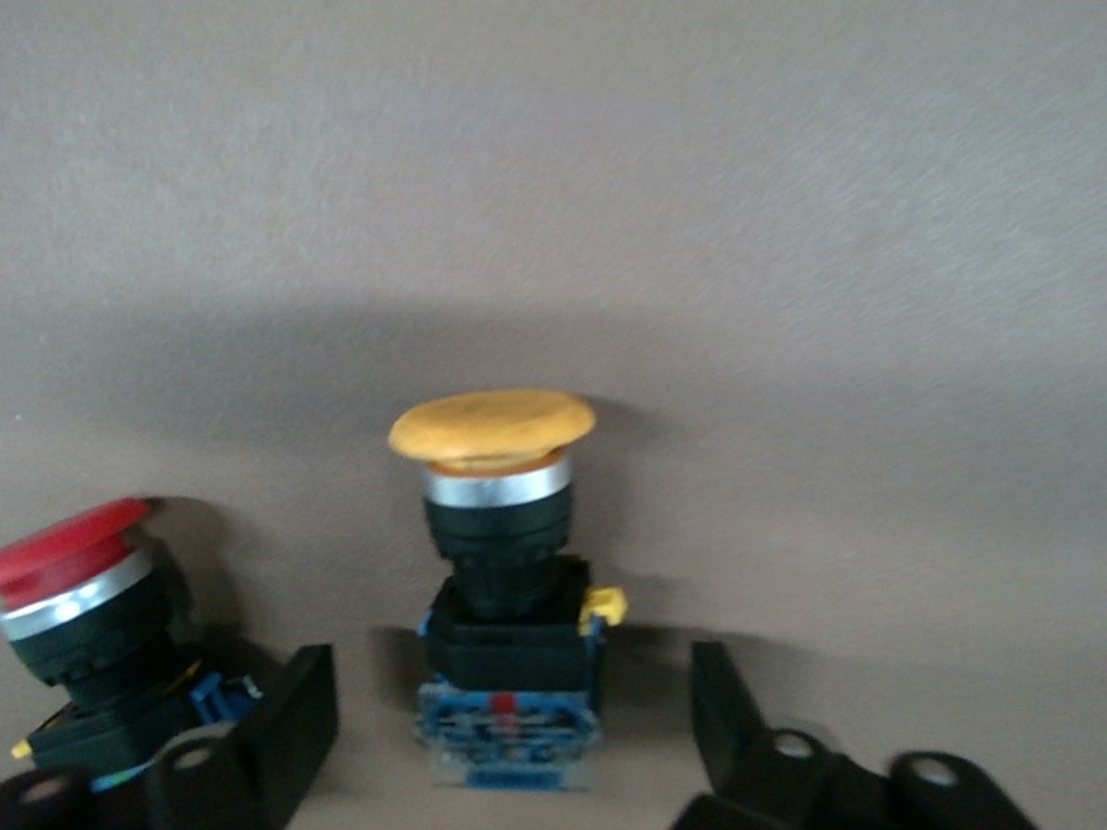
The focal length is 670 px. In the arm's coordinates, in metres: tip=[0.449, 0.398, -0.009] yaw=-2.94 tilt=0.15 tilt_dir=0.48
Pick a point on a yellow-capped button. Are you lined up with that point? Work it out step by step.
Yellow-capped button: at (497, 431)
Where the gripper would land: (513, 661)
Error right in the picture ≈ 0.005 m (as if seen from straight overhead; perspective puts the point's pixel left of the landing spot)
Error up in the picture ≈ 0.063 m
Picture right, in the arm's axes = (cos(yaw), sin(yaw)) = (cos(-2.94), sin(-2.94)) = (-0.980, -0.200)
Picture up, in the arm's axes = (-sin(yaw), cos(yaw)) = (0.200, -0.980)
Move = error right × picture right + error up × picture up = 0.005 × (-0.980, -0.200) + 0.063 × (0.200, -0.980) = (0.008, -0.063) m
Goal = tip + move = (0.449, 0.398) + (0.008, -0.063) = (0.457, 0.335) m
Distance to move = √(0.008² + (-0.063)²) = 0.064 m
Lined up (within 0.02 m)? 0.064 ≥ 0.02, so no
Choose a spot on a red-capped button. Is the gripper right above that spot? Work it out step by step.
Red-capped button: at (82, 545)
Where the gripper would land: (513, 661)
Error right in the picture ≈ -0.090 m
Error up in the picture ≈ 0.036 m
Picture right, in the arm's axes = (cos(yaw), sin(yaw)) = (cos(-2.94), sin(-2.94)) = (-0.980, -0.200)
Picture up, in the arm's axes = (-sin(yaw), cos(yaw)) = (0.200, -0.980)
Move = error right × picture right + error up × picture up = -0.090 × (-0.980, -0.200) + 0.036 × (0.200, -0.980) = (0.095, -0.017) m
Goal = tip + move = (0.449, 0.398) + (0.095, -0.017) = (0.544, 0.381) m
Distance to move = √(0.095² + (-0.017)²) = 0.097 m
Lined up (within 0.02 m)? 0.097 ≥ 0.02, so no
